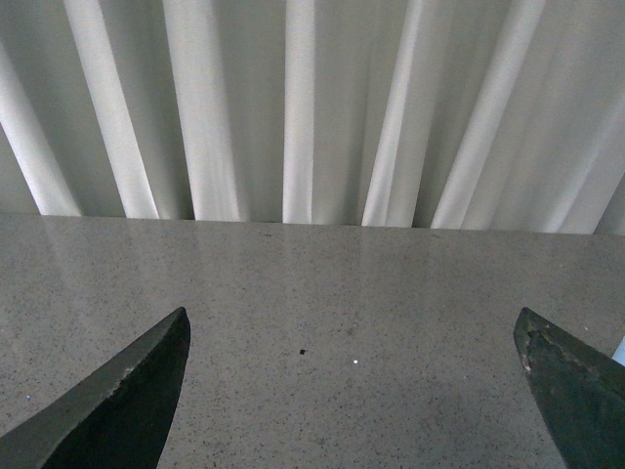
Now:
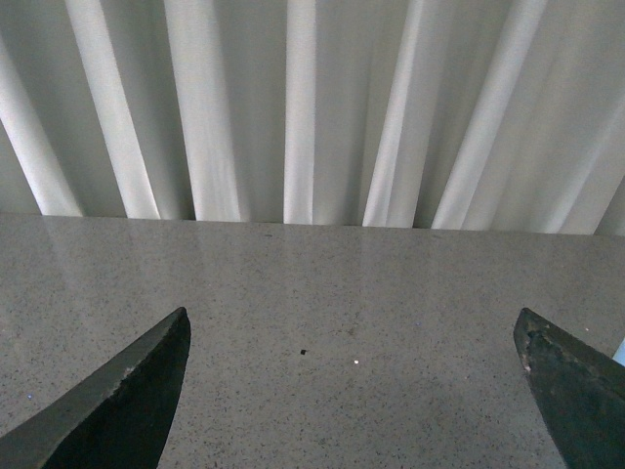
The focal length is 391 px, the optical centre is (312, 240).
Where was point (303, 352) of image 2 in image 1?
[302, 352]
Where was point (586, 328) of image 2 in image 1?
[585, 328]
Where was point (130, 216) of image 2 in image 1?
[129, 216]
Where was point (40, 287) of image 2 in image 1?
[39, 287]
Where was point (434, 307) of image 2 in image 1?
[433, 306]
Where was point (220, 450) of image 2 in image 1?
[219, 451]
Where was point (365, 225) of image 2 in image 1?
[365, 224]
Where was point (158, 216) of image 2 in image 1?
[157, 216]
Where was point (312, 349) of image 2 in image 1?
[311, 349]
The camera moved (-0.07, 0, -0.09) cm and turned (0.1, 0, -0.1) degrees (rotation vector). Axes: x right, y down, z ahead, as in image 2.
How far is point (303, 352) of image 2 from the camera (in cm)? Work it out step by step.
Match in image 1: (302, 352)
Lens distortion: small
Without the rotation = (302, 352) rotated by (-0.1, 0, 0.1) degrees = (302, 353)
Parallax in x = 302 - 303 = -1 px, too small to triangulate
Estimated depth: about 43.0 cm
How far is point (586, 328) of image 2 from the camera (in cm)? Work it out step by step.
Match in image 1: (585, 328)
Lens distortion: small
Without the rotation = (585, 328) rotated by (-0.1, 0, 0.1) degrees = (585, 329)
Parallax in x = 585 - 586 = -1 px, too small to triangulate
Estimated depth: about 47.4 cm
